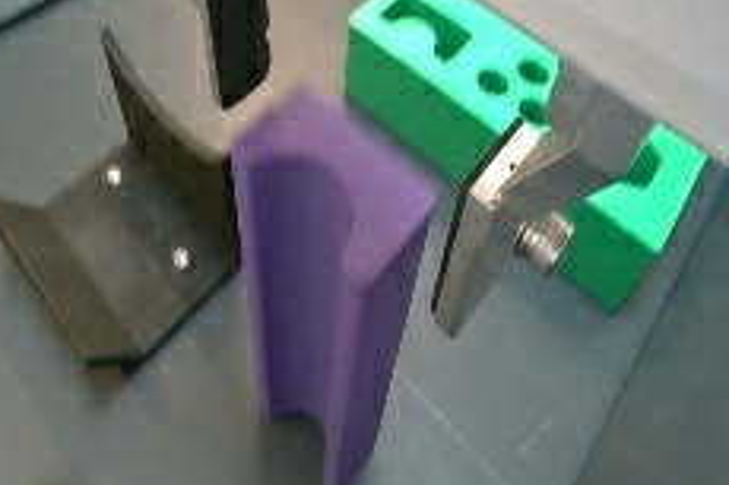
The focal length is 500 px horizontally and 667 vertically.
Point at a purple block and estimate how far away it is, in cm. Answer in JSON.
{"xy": [334, 223], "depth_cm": 16.7}
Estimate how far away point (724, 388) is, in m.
0.24
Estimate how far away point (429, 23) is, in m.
0.38
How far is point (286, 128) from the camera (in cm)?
16.2
